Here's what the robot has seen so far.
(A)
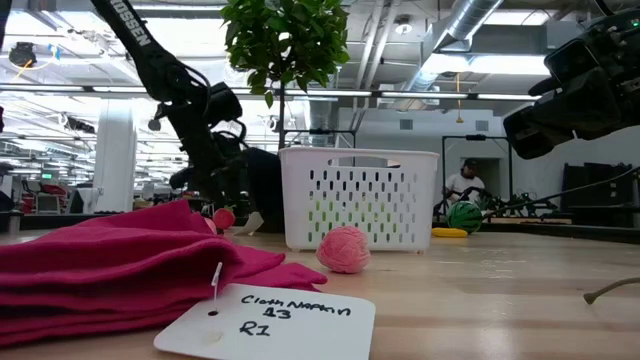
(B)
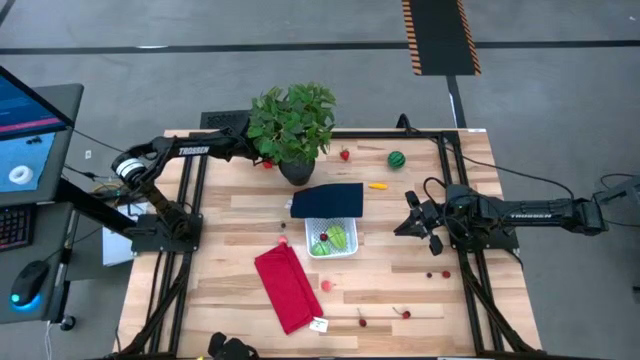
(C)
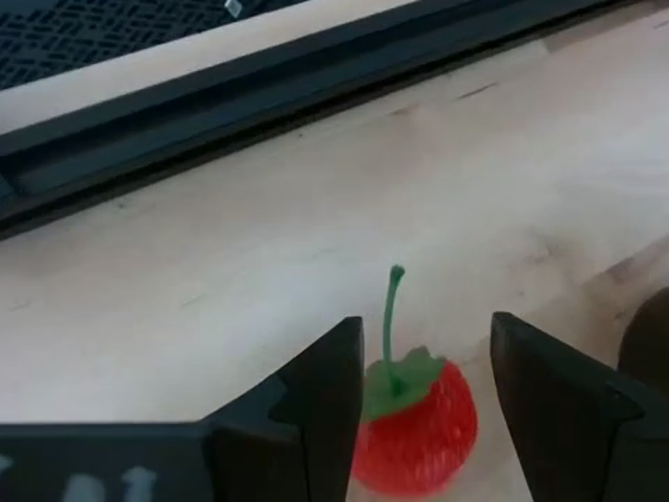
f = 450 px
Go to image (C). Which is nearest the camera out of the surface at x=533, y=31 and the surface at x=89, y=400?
The surface at x=89, y=400
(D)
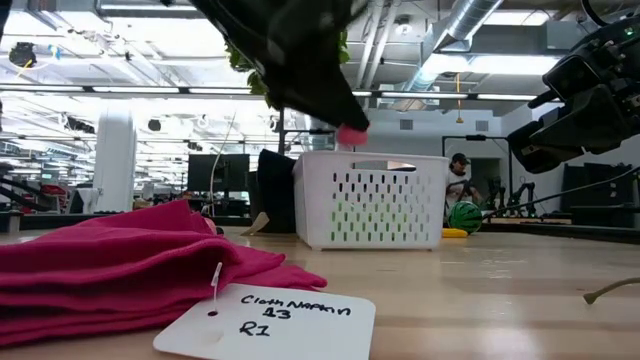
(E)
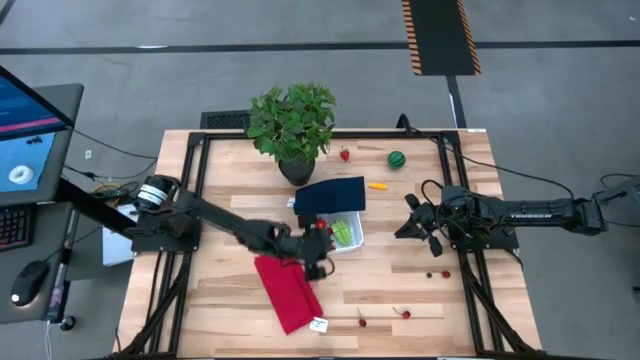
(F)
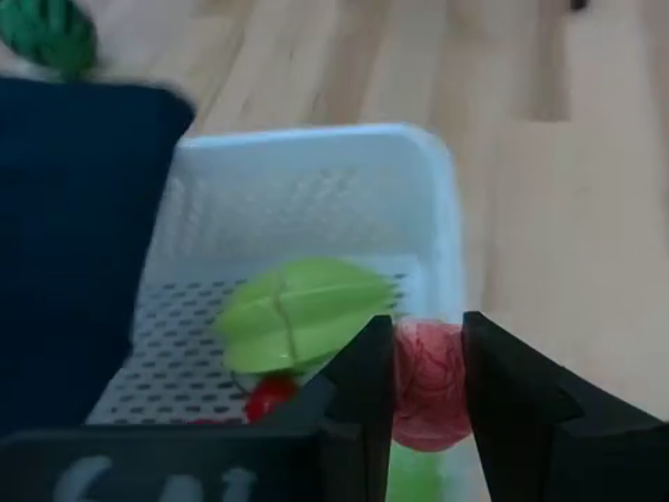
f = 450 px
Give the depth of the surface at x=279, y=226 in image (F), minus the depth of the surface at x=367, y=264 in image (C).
2.4 in
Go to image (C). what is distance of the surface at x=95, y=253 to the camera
Approximately 5.9 in
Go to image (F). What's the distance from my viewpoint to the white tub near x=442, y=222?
Approximately 5.6 in
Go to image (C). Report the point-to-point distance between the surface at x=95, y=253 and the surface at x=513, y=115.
Approximately 6.1 in
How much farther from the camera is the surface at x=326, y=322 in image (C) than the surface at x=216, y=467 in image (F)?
4.4 in
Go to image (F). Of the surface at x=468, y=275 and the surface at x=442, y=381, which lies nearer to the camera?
The surface at x=442, y=381
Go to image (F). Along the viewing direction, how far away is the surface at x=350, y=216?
Approximately 8.0 in
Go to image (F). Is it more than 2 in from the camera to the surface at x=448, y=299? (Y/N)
Y
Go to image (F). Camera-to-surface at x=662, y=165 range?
Approximately 9.2 in
